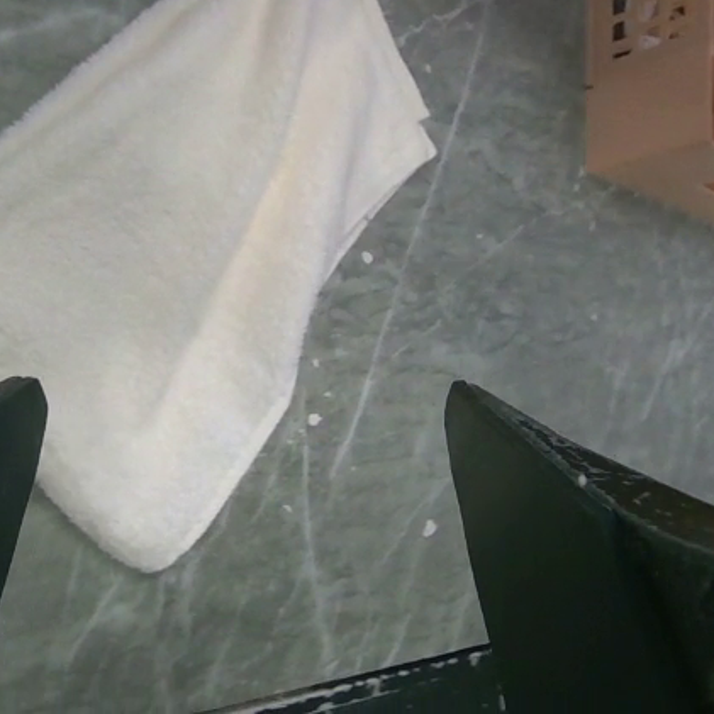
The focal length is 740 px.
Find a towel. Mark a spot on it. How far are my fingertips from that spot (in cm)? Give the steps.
Where the fingertips would meet: pixel (242, 397), depth ≈ 14.9 cm
Towel: pixel (107, 268), depth ≈ 30.3 cm
Ahead = object depth − fingertip depth = 30.3 − 14.9 = 15.4 cm
Right of the fingertips ≈ -6.2 cm
Down from the fingertips ≈ -3.5 cm
Distance = √(ahead² + right² + down²) = √(15.4² + (-6.2)² + (-3.5)²) = 17.0 cm
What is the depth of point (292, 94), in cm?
34.7
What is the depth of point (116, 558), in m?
0.313
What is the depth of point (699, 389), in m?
0.615
